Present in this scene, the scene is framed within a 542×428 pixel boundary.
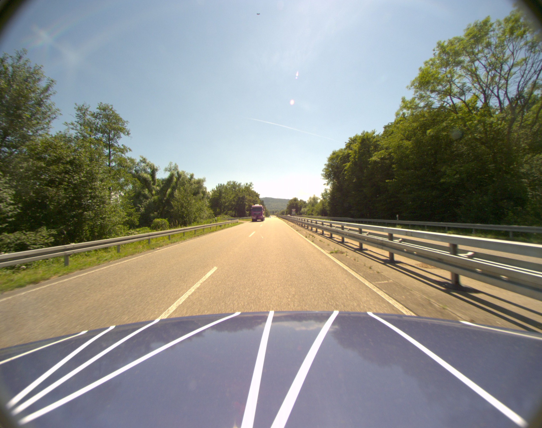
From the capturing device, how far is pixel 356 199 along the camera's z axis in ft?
104

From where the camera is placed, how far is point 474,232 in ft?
42.6

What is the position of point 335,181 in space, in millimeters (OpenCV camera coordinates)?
(16001, -8812, 48292)

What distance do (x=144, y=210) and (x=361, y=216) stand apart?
45.8m

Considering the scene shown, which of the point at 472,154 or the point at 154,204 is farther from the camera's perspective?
the point at 154,204

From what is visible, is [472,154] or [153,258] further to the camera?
[472,154]

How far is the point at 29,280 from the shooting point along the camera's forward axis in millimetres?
5015

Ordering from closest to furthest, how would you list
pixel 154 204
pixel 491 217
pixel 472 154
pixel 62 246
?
pixel 62 246
pixel 491 217
pixel 472 154
pixel 154 204

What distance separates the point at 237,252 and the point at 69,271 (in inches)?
210

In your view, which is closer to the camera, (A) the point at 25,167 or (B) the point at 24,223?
(A) the point at 25,167

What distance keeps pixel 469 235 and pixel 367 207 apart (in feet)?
64.8

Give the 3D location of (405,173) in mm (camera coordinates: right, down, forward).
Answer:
(14609, -4637, 20891)

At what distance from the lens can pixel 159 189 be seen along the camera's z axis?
4474cm

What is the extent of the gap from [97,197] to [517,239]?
976 inches

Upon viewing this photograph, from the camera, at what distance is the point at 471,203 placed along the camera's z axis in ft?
52.1

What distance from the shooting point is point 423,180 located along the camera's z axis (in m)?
21.0

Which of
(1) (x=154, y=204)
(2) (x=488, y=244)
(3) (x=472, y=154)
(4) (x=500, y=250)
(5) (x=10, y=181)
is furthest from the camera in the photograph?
(1) (x=154, y=204)

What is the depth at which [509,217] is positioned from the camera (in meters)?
14.6

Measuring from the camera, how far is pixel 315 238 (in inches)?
476

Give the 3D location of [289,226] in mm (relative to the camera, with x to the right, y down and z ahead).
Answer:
(2216, 1283, 24446)

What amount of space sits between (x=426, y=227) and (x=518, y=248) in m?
13.1

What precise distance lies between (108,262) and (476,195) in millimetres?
26167

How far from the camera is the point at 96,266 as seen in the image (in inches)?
256
